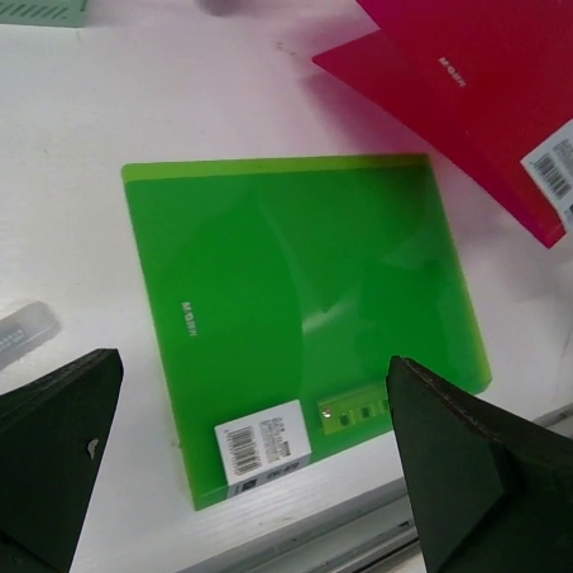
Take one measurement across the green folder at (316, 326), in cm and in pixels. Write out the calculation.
Physical size: about 24.0 cm
Opposite edges: (279, 160), (343, 447)
Size in pixels = sqrt((343 - 279)^2 + (447 - 160)^2) = 294 px
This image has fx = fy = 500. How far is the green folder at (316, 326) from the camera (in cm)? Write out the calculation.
Distance from the camera = focal length * physical size / size in pixels = 500 * 24.0 / 294 = 40.8 cm
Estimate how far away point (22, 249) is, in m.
0.308
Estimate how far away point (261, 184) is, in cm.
39.8
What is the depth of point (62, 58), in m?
0.336
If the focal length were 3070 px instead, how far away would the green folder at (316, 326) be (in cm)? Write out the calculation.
Distance from the camera = focal length * physical size / size in pixels = 3070 * 24.0 / 294 = 250.6 cm
